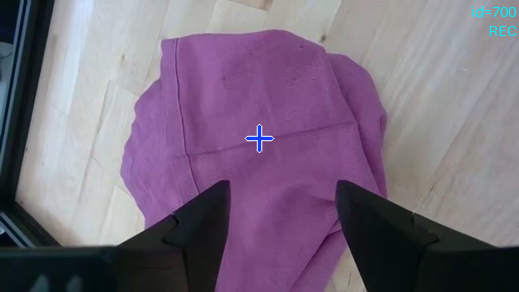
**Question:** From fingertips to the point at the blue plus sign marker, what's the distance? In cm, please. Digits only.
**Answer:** 6.3

